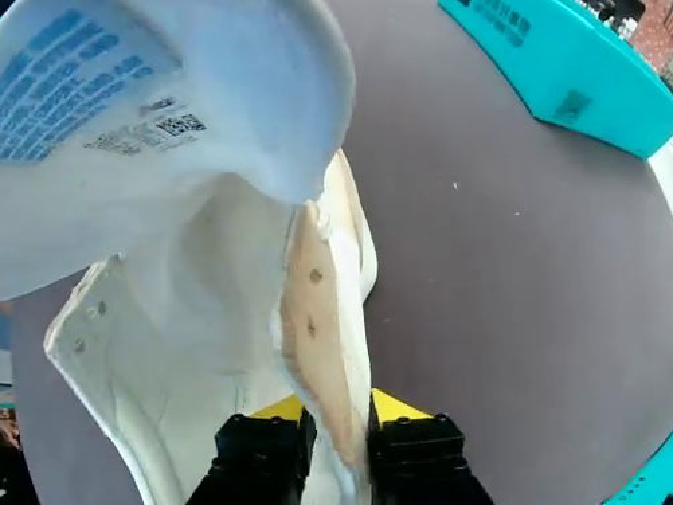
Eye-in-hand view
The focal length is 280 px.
<question>how far past the spot at pixel (515, 216) is the spot at pixel (492, 71), depth-wise</question>
<answer>0.076 metres</answer>
<question>how far past the spot at pixel (388, 375) is the spot at pixel (375, 114), depth-wise</question>
<answer>0.072 metres</answer>
<question>how far past the spot at pixel (572, 251) is the spot at pixel (527, 157), depth-wise</question>
<answer>0.033 metres</answer>
<question>how far is it the spot at pixel (515, 216) to the spot at pixel (375, 114)</question>
<answer>0.140 metres</answer>
